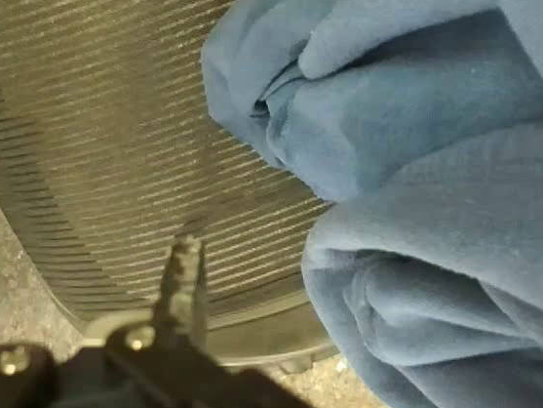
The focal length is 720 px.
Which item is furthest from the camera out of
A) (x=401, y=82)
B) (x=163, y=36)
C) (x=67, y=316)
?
(x=67, y=316)

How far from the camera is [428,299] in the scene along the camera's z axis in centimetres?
29.6

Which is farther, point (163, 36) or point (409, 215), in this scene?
point (163, 36)

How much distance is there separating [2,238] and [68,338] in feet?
0.812

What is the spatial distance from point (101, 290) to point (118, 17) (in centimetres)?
32.2

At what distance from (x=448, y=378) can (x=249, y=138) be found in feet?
1.179

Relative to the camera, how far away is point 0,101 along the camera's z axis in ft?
2.441

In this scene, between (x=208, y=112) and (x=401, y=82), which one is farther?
(x=208, y=112)

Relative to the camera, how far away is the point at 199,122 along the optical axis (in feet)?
2.336

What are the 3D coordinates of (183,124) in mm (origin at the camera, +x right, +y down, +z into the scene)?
(-89, -80, 716)

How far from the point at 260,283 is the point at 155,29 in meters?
0.279

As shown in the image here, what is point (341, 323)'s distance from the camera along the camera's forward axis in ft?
1.215

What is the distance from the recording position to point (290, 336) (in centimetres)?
73.0

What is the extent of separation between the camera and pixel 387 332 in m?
0.326

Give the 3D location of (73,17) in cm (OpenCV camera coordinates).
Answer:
(-18.8, -17.8, 66.9)

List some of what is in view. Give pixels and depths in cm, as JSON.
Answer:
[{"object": "seat", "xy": [90, 84], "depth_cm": 71.0}]

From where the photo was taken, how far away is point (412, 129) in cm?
31.6

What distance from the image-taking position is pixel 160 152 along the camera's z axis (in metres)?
0.737
